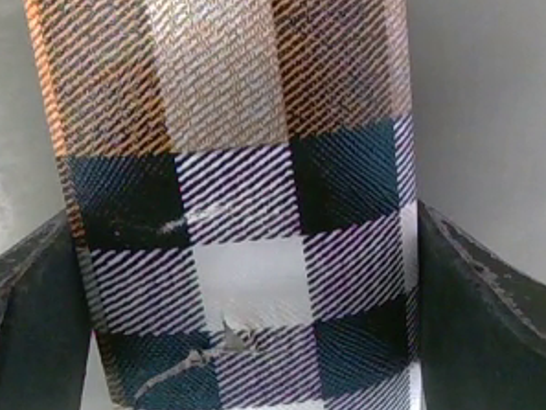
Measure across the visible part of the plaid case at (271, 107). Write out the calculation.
Actual size ≈ 5.8 cm
Endpoints: (52, 128), (409, 95)
Size in the image = √((409 − 52)² + (128 − 95)²) = 359 px
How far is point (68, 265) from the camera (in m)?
0.119
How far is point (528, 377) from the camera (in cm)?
8.4
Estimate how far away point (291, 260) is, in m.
0.116
